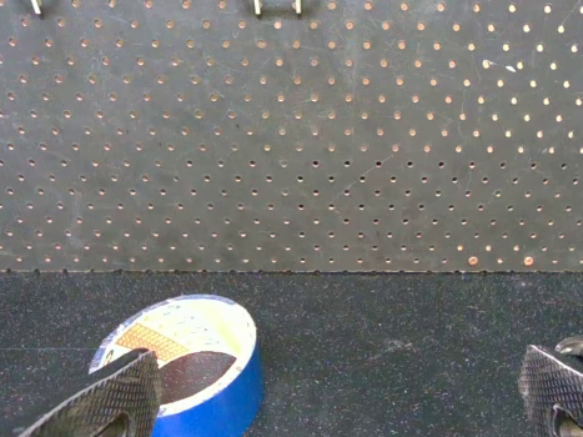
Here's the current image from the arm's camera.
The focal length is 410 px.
[request] Should the hand be moved left or right to match up with the tape at pixel 187,356?
(a) right
(b) left
[reply] b
[request] From the tips of the fingers, how far forward along the approach axis is the tape at pixel 187,356?
(a) 8.1 centimetres
(b) 13.8 centimetres
[reply] b
